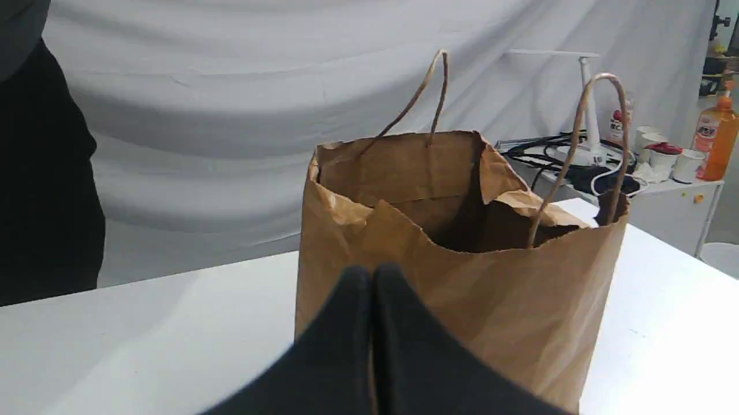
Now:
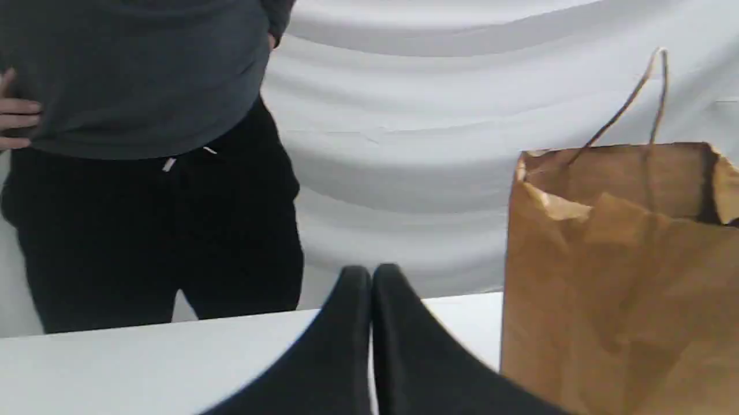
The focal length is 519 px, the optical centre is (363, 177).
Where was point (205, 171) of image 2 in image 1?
out of view
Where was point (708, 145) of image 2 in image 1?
[478, 134]
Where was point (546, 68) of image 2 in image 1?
[362, 17]
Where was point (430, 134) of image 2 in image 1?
[248, 79]
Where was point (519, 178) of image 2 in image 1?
[312, 178]
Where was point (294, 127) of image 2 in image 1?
[88, 66]
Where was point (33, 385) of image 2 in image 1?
out of view
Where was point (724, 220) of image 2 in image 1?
[485, 201]
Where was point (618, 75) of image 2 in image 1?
[426, 28]
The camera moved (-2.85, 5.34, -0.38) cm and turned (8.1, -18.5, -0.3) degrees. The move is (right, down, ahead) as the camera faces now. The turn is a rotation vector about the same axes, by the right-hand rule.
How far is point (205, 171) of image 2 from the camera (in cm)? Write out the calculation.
Match in image 1: out of view, so can't triangulate
Estimated depth ~ 74.1 cm
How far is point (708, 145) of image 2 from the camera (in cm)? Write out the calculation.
Match in image 1: (478, 134)
Lens distortion: small
Corrected for the turn = (478, 134) rotated by (-8.1, 18.5, 0.3) degrees = (675, 209)
Parallax in y = 209 - 145 = 64 px
Pixels from centre = 209 - 177 = 32 px
Depth = (focal length * move down - pixels from centre * move ahead) / parallax = (519 * 5.34 - 32 * (-0.38)) / 64 = (2771.46 - (-12.16)) / 64 = 2783.62 / 64 = 43.5 cm
